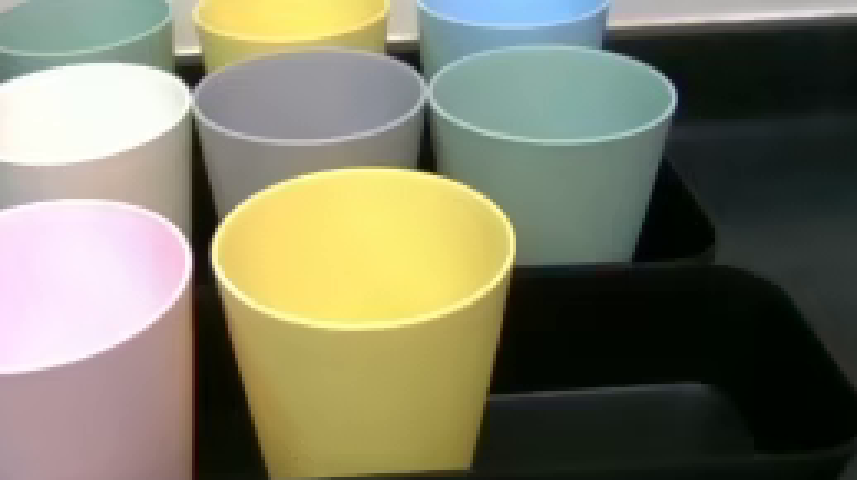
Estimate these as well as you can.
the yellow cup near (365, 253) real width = 2.7 inches
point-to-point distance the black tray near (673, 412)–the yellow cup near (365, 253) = 4.6 inches
